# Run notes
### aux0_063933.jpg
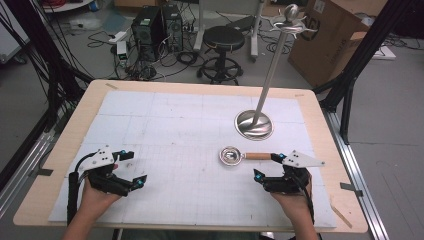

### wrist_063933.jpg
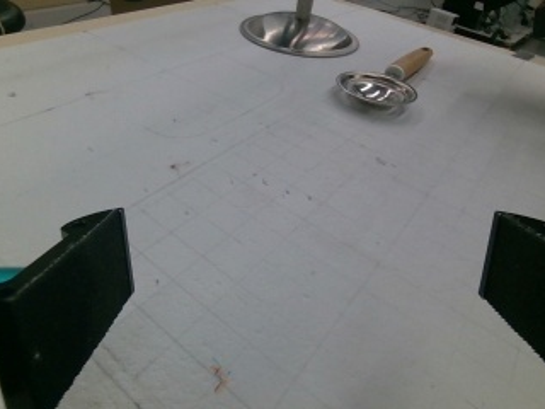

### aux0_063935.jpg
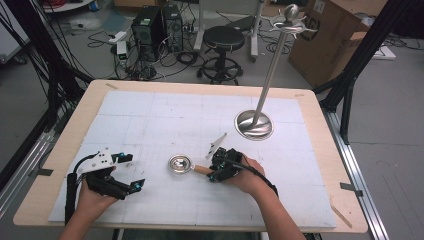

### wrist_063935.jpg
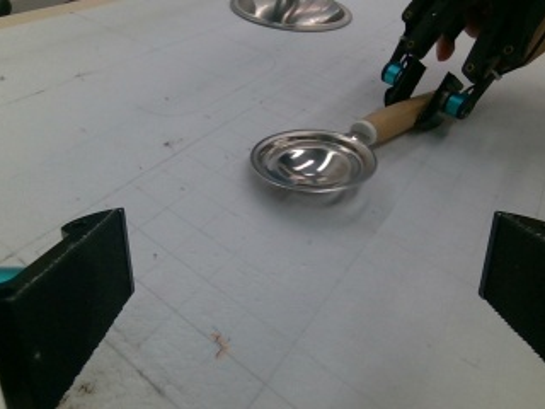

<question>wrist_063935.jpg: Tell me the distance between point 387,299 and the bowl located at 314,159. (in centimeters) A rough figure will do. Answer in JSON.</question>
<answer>{"value_cm": 10}</answer>
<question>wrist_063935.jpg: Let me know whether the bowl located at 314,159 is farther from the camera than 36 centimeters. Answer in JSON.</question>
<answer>{"value": false}</answer>
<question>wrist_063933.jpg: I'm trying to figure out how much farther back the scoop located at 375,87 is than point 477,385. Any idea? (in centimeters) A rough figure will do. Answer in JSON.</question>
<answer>{"value_cm": 19}</answer>
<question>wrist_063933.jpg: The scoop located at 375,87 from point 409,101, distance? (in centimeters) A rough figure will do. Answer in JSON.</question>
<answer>{"value_cm": 3}</answer>
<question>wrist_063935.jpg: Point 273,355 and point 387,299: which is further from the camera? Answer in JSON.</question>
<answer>{"value": "point 387,299"}</answer>
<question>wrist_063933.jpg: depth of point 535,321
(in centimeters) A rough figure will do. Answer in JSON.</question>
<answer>{"value_cm": 8}</answer>
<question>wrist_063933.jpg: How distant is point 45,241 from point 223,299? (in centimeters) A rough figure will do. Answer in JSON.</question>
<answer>{"value_cm": 9}</answer>
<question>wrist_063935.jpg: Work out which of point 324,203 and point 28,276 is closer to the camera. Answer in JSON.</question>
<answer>{"value": "point 28,276"}</answer>
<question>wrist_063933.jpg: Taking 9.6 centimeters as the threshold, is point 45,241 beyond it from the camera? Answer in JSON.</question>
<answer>{"value": true}</answer>
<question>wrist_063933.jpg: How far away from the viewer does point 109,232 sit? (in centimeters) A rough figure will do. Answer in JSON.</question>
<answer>{"value_cm": 9}</answer>
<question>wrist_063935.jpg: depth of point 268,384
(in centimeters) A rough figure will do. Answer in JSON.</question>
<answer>{"value_cm": 14}</answer>
